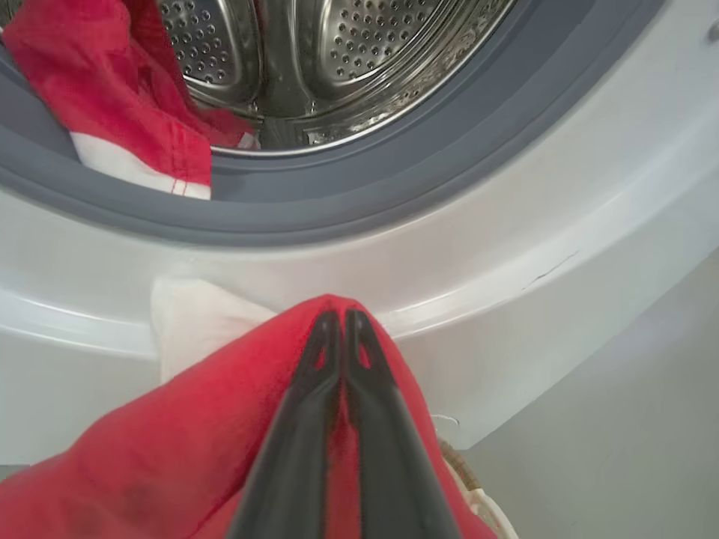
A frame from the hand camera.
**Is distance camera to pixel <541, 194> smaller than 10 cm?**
No

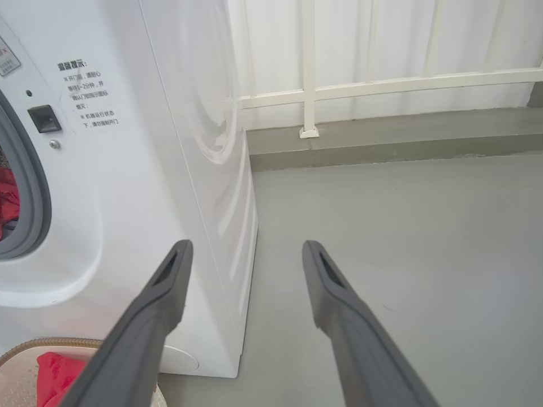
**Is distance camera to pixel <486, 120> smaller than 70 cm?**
No

